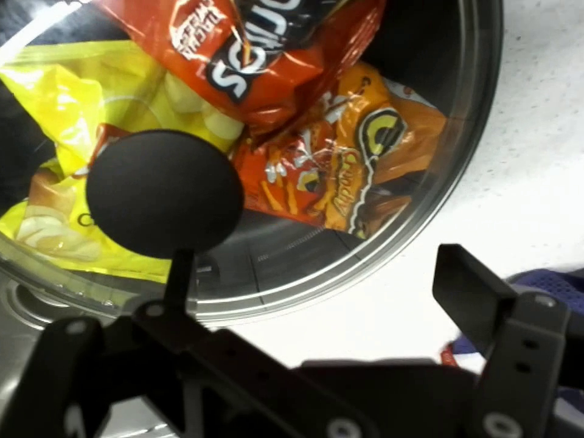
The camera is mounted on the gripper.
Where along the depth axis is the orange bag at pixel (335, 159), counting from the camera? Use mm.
It's about 217 millimeters away.
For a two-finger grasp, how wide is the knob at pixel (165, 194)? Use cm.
Approximately 6 centimeters.
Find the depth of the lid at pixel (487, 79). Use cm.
Roughly 20 centimeters from the viewpoint.
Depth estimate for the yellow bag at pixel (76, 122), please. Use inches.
The depth is 8 inches.
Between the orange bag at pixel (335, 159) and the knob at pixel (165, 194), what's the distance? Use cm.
Roughly 9 centimeters in a straight line.
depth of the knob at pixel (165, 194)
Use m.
It's about 0.16 meters away.
